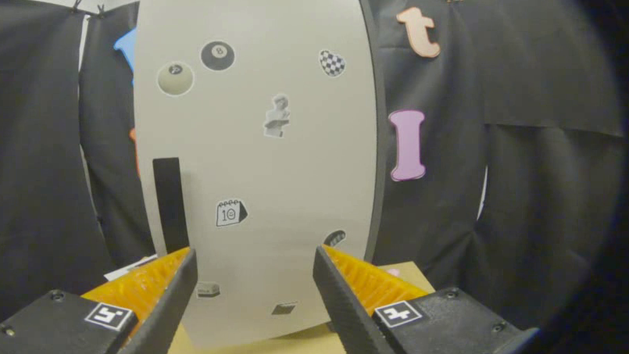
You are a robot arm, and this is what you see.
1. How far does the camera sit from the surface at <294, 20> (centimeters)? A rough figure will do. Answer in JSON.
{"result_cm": 31}
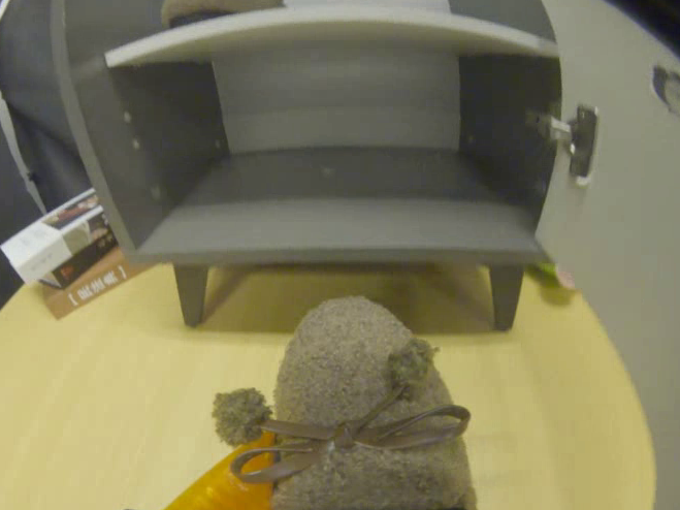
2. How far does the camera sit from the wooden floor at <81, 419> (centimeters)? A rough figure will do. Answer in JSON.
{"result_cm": 22}
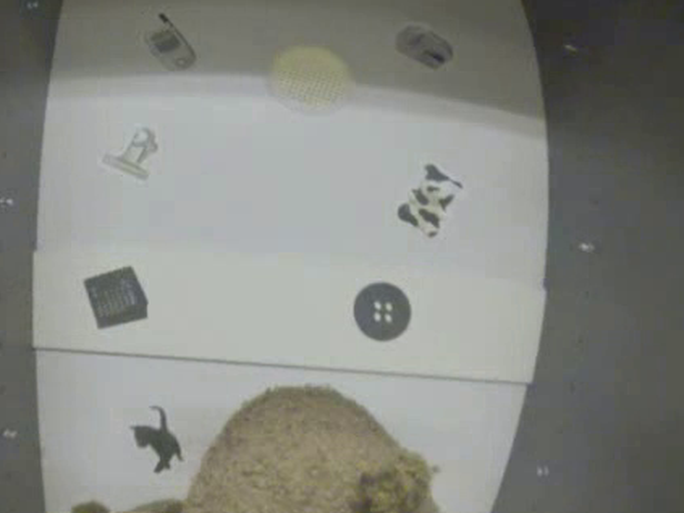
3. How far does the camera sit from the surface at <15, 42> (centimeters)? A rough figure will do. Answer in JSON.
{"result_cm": 26}
